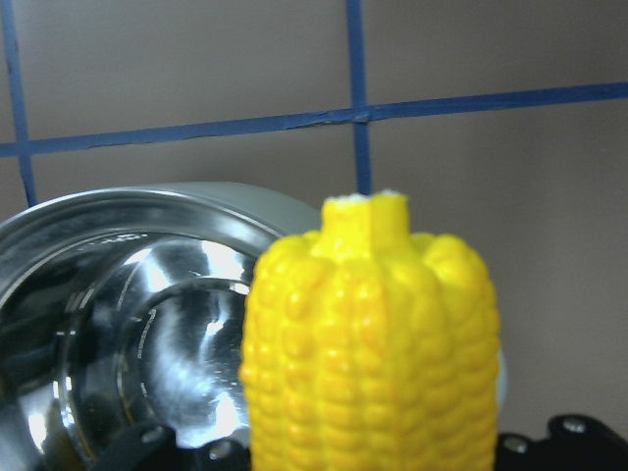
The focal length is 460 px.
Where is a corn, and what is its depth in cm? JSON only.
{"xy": [371, 340], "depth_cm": 9.0}
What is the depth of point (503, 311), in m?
0.30
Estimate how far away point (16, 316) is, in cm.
22.7
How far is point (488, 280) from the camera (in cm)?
10.8
